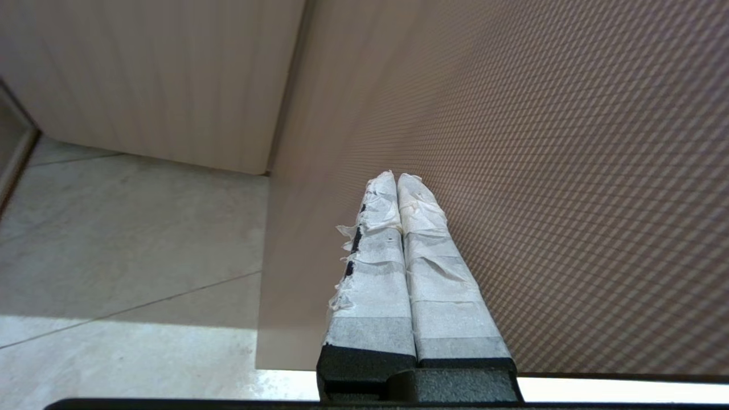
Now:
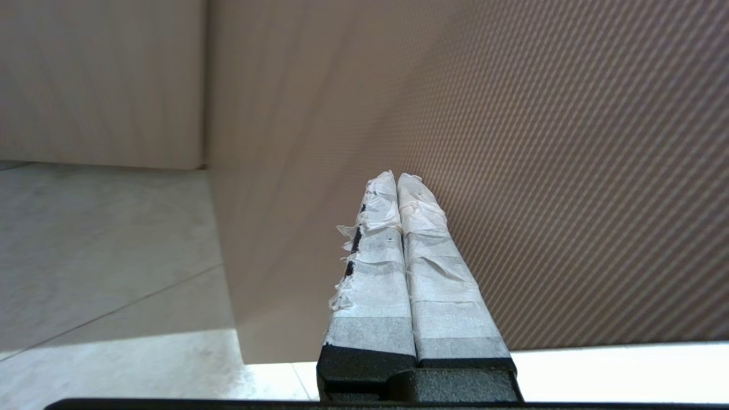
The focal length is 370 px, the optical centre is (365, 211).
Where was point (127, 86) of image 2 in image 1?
[218, 93]
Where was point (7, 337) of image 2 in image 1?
[82, 306]
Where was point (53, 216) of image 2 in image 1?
[132, 203]
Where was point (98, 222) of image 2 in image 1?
[169, 213]
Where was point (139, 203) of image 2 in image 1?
[206, 200]
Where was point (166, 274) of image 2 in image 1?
[220, 269]
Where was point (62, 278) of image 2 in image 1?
[132, 259]
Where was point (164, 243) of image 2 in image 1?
[223, 240]
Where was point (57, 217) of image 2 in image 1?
[135, 204]
